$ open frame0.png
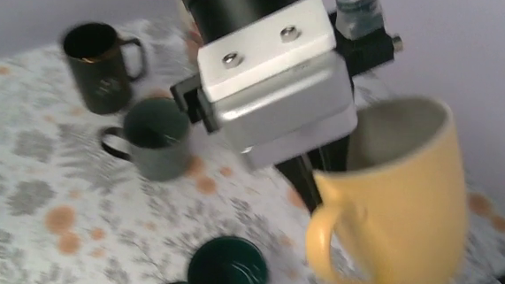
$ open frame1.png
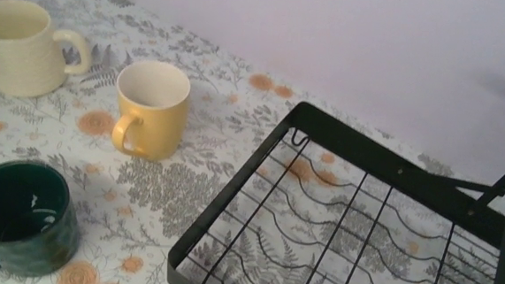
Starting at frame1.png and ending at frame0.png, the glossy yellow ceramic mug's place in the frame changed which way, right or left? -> right
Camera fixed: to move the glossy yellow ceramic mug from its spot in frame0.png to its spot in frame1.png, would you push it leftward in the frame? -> yes
